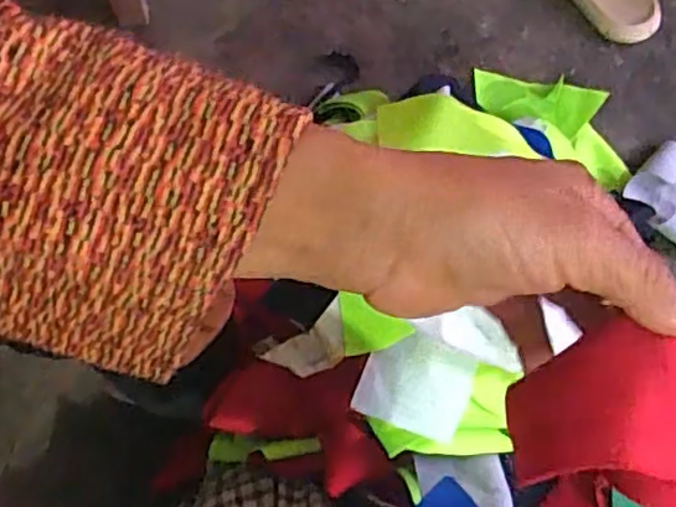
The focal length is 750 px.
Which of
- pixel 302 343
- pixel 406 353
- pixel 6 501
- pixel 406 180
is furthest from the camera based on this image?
pixel 6 501

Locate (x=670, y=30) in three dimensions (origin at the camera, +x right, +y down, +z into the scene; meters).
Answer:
(0.411, -0.276, 0.889)

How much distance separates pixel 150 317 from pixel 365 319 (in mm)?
248

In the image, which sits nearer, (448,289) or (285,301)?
(448,289)

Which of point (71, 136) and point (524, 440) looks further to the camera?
point (524, 440)

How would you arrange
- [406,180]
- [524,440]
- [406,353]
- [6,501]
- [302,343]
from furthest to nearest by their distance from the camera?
1. [6,501]
2. [302,343]
3. [406,353]
4. [524,440]
5. [406,180]

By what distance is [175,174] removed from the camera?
230 millimetres

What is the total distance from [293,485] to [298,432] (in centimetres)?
3.8

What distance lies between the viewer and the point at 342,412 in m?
0.56

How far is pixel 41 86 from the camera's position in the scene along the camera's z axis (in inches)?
9.37

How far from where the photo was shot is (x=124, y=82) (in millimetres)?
236

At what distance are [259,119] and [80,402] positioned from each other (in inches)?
21.38

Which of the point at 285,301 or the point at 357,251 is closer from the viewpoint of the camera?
the point at 357,251

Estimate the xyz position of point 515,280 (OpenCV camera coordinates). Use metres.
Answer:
(0.056, 0.009, 0.234)

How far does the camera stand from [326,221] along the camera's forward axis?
23.8 cm

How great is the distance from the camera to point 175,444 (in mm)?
685

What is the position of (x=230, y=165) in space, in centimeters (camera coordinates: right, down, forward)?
(-3.3, -2.7, 23.1)

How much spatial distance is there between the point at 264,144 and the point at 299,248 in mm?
36

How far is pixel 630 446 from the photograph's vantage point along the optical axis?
23.2 centimetres

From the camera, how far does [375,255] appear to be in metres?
0.24

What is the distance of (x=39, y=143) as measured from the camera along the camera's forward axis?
22.7 cm

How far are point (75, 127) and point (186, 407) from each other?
16.90 inches

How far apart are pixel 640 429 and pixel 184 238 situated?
15.5cm
